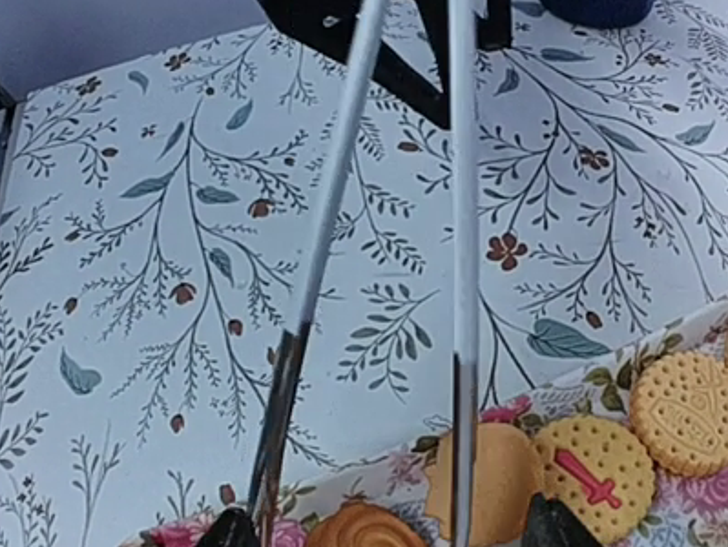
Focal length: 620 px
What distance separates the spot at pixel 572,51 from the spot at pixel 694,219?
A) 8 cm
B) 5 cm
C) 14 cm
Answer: C) 14 cm
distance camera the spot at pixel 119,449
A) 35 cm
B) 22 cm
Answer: B) 22 cm
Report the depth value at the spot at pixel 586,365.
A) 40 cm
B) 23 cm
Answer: B) 23 cm
